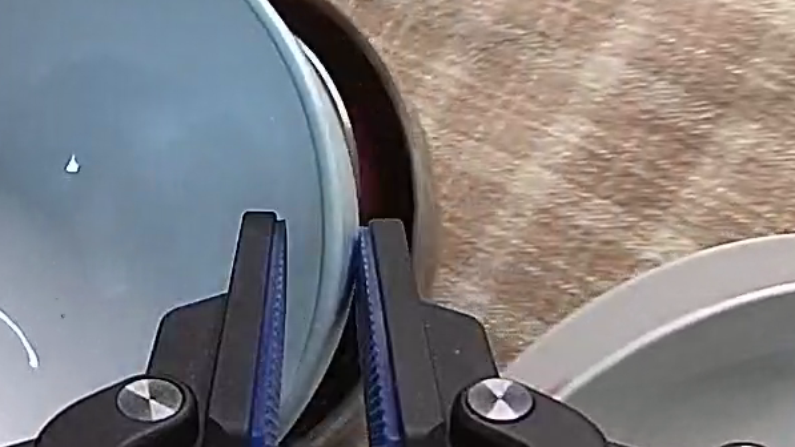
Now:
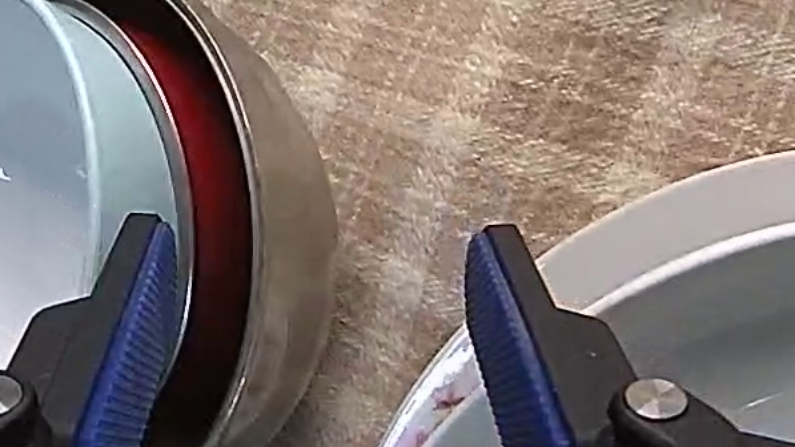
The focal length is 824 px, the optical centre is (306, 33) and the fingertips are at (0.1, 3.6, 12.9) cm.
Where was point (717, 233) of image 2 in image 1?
[734, 290]
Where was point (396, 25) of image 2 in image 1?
[489, 87]
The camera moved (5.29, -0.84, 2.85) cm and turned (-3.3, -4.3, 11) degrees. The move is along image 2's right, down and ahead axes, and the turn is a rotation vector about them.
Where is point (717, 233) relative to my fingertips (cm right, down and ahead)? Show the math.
Match in image 1: (734, 290)
Lens distortion: too large to triangulate
Depth ≈ 13.9 cm
Right of the camera ≈ 7.8 cm
Down from the camera ≈ 3.8 cm
Offset = (right, down, depth) − fingertips = (7.8, 3.8, 13.9) − (0.1, 3.6, 12.9) = (7.7, 0.2, 1.0) cm
If I closed now, would that point be between the fingertips? no
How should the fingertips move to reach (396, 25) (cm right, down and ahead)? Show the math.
Match in image 1: (489, 87)
Lens distortion: small
Without the rotation = (489, 87) rotated by (3.3, 4.3, -11) degrees = (557, -2)
Parallax in x = 557 − 396 = 161 px
Pixels from centre = 557 − 306 = 251 px
Depth = (focal length × move right − pixels from centre × move ahead) ÷ parallax = (824 × 5.29 − 251 × 2.85) ÷ 161 = (4358.96 − 715.35) ÷ 161 = 3643.61 ÷ 161 = 22.6 cm
Right of the camera = (x − centre x) × depth ÷ focal length = (396 − 306) × 22.6 ÷ 824 = 2.5 cm
Down from the camera = (y − centre y) × depth ÷ focal length = (25 − 33) × 22.6 ÷ 824 = -0.2 cm
Offset = (right, down, depth) − fingertips = (2.5, -0.2, 22.6) − (0.1, 3.6, 12.9) = (2.4, -3.8, 9.7) cm
If I closed now, would that point be between the fingertips? no
